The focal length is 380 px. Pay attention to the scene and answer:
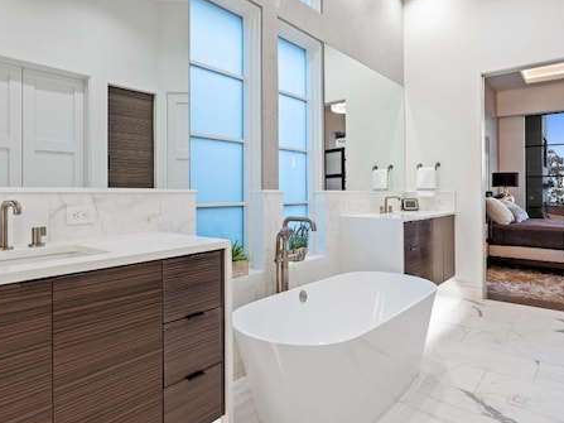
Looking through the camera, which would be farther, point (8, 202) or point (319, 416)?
point (319, 416)

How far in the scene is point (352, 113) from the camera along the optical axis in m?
3.60

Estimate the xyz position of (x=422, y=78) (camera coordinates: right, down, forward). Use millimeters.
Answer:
(1588, -1512, 4326)

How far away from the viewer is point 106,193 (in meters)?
1.70

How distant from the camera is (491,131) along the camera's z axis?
740cm

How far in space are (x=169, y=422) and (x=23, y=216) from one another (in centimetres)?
95

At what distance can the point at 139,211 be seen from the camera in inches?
71.9

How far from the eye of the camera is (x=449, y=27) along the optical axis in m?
4.15

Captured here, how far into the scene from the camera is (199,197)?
2.31 metres

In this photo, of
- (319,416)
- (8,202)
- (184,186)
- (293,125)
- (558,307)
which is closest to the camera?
(8,202)

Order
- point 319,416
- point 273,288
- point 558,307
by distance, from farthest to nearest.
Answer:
point 558,307 > point 273,288 > point 319,416

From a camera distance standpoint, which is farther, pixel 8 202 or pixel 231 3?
pixel 231 3

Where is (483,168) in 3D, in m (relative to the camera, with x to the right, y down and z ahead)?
(2.12, -0.46, 4.06)

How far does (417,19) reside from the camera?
436 centimetres

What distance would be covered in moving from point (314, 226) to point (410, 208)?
2.17 metres

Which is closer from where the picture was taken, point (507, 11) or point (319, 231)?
point (319, 231)

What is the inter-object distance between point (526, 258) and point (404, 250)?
3.24m

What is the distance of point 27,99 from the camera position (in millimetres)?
1455

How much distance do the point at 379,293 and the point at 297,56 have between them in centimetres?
196

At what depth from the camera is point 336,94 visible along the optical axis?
3357mm

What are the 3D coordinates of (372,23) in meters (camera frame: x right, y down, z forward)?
(0.92, -1.92, 3.83)

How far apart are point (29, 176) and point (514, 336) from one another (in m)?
3.38

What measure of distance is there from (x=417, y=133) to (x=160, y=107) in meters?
3.27
